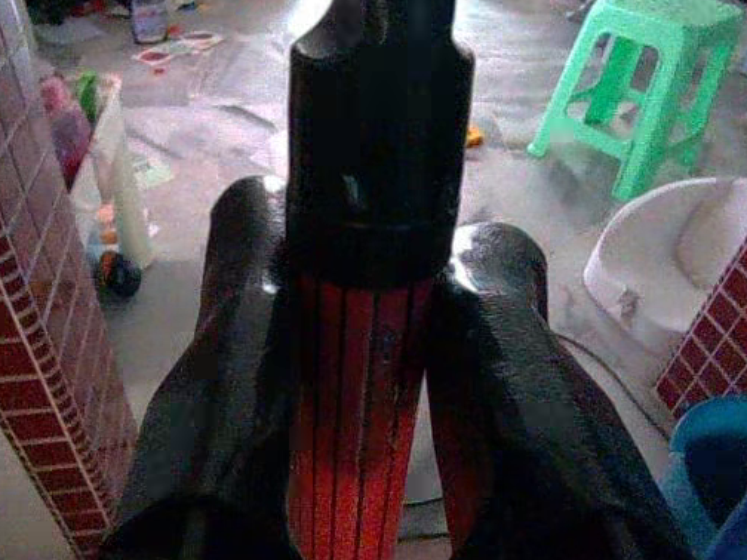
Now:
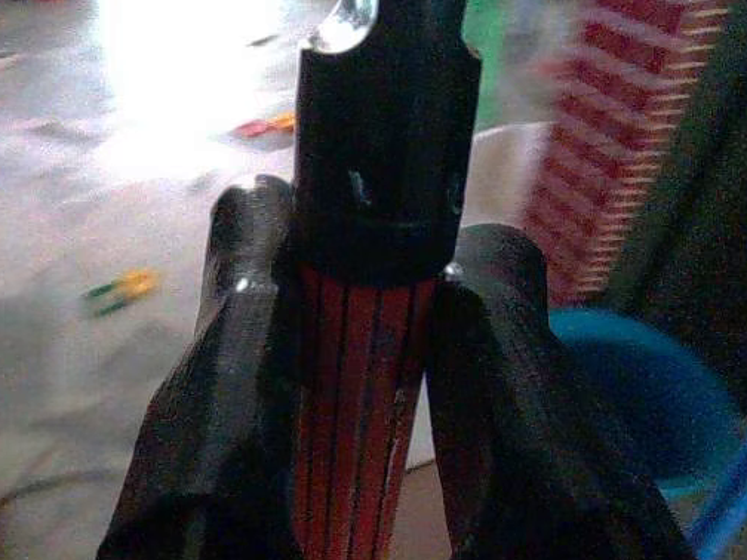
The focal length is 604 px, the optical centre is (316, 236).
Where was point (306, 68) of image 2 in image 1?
on the gripper
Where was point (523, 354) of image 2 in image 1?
on the gripper
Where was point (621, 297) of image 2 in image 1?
out of view
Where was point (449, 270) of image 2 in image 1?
on the gripper
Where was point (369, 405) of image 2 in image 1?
on the gripper
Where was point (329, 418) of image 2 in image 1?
on the gripper
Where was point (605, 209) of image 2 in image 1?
out of view
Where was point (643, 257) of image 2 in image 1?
out of view
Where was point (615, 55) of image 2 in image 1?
out of view
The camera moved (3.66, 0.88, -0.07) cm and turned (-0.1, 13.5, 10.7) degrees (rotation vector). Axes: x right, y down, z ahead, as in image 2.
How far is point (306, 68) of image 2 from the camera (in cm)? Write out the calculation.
Same point in image 1: it moves with the camera, so can't triangulate
Estimated depth ≈ 6.9 cm
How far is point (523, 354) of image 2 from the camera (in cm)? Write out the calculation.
Same point in image 1: it moves with the camera, so can't triangulate
Estimated depth ≈ 6.8 cm
